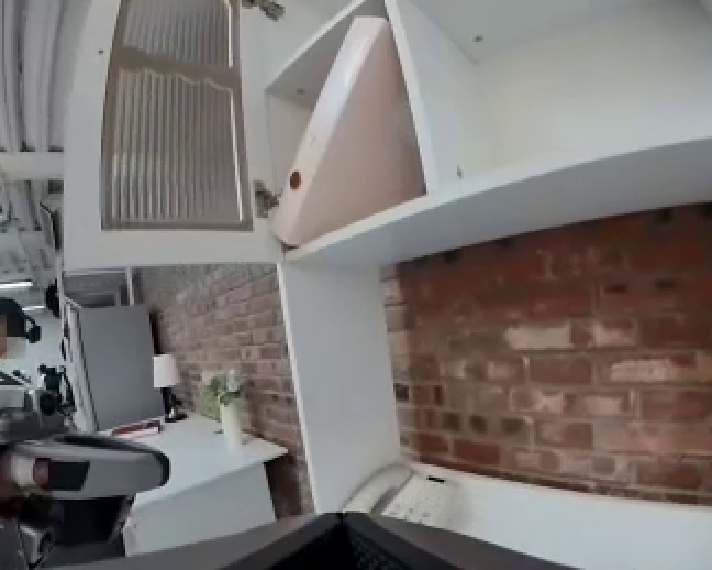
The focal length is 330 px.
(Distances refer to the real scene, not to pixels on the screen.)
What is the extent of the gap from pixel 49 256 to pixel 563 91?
200.82 inches

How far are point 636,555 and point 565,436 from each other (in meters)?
0.230

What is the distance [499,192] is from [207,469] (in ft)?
3.619

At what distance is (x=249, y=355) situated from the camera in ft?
4.089

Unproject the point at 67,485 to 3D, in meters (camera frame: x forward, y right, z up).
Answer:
(0.136, -0.175, -0.110)

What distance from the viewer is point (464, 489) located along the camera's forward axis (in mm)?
527

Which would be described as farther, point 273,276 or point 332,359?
point 273,276

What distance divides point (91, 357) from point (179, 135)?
207.3 cm

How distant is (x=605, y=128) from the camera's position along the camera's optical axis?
41.3cm

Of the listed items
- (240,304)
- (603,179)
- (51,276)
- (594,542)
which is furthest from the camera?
(51,276)

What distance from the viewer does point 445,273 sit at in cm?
66.5

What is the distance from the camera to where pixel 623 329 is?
1.444 feet

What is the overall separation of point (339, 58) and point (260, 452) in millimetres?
1117

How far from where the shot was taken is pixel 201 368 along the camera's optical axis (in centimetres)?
164.8

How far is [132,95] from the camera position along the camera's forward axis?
0.403 meters

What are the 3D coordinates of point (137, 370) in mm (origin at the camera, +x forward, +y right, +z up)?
(1961, -1492, -530)

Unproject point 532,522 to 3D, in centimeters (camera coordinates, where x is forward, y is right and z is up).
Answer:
(43.2, 30.7, -38.7)

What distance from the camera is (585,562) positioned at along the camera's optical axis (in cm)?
34.5

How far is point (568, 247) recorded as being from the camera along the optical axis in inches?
19.83

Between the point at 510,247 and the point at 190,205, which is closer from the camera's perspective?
the point at 190,205

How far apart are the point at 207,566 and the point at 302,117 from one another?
0.668 meters

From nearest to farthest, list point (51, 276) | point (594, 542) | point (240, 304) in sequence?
point (594, 542)
point (240, 304)
point (51, 276)

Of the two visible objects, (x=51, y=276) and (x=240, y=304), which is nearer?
(x=240, y=304)
